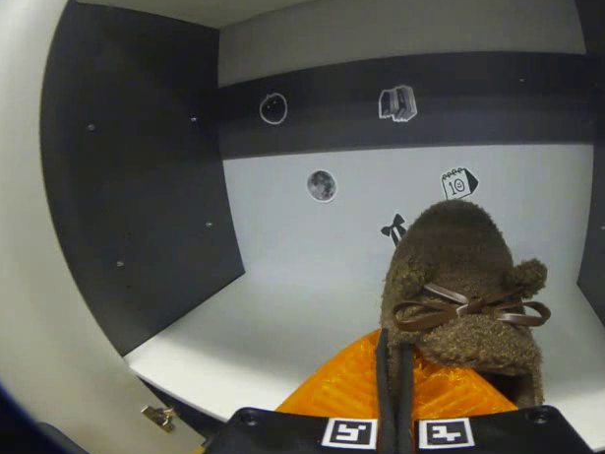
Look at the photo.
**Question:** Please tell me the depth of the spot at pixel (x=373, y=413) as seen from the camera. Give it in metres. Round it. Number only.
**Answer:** 0.08

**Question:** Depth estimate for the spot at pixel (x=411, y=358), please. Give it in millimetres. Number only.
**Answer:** 107

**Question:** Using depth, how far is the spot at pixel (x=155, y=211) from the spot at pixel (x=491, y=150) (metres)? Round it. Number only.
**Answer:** 0.43

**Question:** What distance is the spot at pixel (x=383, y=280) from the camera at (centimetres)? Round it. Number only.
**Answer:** 44

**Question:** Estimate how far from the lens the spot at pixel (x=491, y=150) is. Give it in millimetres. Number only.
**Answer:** 312

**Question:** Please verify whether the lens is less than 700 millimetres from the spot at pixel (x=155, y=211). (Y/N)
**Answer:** Y

